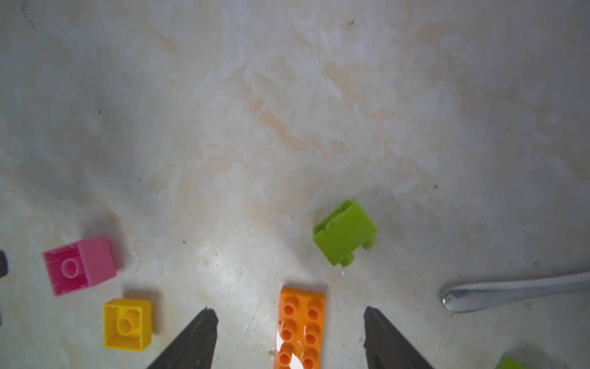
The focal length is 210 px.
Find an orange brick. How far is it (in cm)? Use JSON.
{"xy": [302, 305], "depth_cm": 14.1}
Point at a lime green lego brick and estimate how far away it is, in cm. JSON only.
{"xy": [347, 229], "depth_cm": 11.4}
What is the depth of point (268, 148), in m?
0.148
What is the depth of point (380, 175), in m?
0.139
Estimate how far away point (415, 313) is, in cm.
14.0
